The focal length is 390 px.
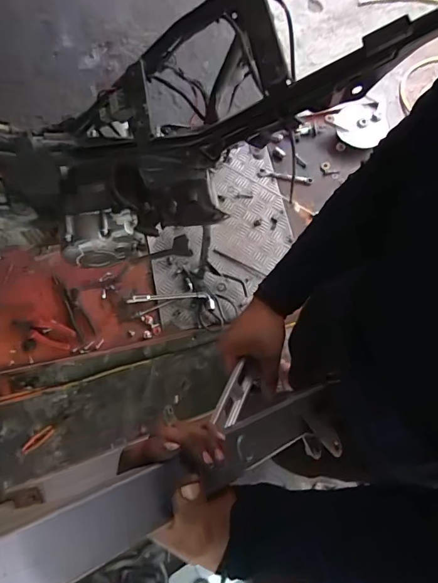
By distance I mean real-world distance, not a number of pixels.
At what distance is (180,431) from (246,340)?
0.181m

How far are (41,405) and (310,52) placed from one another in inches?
78.06

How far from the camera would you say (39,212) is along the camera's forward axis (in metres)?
0.737

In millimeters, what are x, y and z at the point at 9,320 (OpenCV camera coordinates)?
(-563, 78, 1059)

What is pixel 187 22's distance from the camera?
2.014ft

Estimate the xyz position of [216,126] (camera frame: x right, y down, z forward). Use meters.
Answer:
(-0.003, -0.225, 0.538)

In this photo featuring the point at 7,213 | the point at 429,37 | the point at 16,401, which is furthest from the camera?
the point at 16,401

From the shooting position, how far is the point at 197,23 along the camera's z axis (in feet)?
2.039

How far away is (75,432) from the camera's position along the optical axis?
1271 millimetres

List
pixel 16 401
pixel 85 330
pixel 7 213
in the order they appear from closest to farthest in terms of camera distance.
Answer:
pixel 7 213, pixel 85 330, pixel 16 401

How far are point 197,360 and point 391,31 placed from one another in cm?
115.7

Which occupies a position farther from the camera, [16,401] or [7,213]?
[16,401]

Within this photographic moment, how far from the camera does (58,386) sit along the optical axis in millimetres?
1374

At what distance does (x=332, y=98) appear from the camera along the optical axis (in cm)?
51.4

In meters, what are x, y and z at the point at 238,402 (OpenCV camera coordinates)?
(0.022, 0.125, 0.444)

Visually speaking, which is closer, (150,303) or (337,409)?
(337,409)

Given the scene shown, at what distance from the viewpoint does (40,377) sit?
1.401 meters

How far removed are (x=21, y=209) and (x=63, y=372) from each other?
839 millimetres

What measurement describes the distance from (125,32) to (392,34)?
6.355ft

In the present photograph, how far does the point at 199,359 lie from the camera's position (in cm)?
143.3

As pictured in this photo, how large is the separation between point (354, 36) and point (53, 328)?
1.968 metres

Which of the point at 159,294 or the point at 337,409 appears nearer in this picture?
the point at 337,409

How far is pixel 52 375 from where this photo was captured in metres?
1.408
